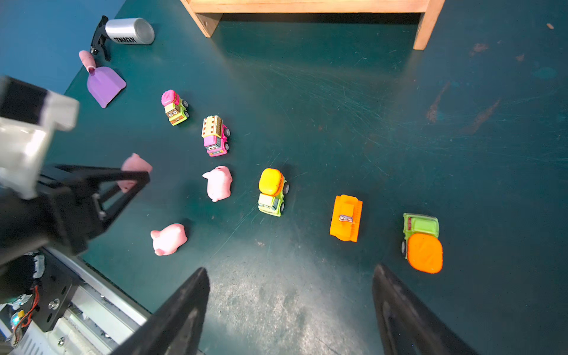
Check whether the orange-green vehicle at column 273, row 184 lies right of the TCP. No
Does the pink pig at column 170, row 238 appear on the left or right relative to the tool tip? Left
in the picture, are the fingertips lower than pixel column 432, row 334 No
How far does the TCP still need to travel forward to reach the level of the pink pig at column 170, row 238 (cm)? 13.1 centimeters
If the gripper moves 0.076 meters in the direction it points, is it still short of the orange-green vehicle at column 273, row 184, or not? Yes
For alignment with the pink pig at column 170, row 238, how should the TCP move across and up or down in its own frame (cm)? 14.9 centimeters left; 11.3 centimeters down
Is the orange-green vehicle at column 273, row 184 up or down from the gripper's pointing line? Down
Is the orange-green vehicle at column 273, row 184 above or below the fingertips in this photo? Above
